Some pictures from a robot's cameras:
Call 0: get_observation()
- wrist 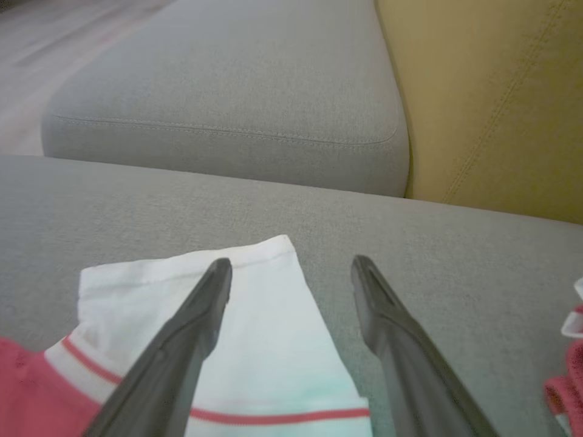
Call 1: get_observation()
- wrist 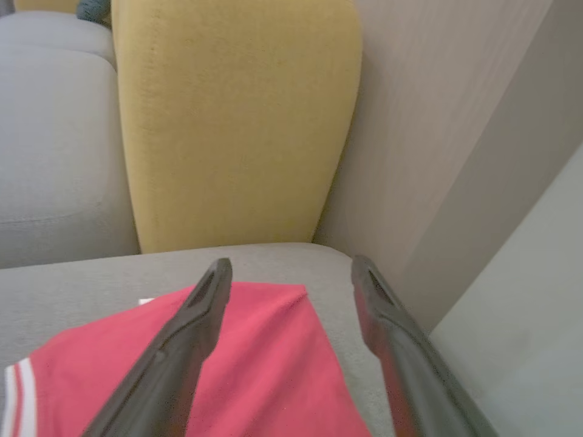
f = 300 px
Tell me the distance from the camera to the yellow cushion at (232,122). approx. 36.7 centimeters
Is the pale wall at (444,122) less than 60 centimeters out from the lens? yes
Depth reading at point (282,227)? approx. 49.5 centimeters
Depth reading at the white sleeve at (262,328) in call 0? approx. 16.3 centimeters
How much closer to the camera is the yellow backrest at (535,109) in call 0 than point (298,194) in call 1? 18.8 centimeters
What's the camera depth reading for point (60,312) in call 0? approx. 16.6 centimeters
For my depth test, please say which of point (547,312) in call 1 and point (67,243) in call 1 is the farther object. point (67,243) in call 1
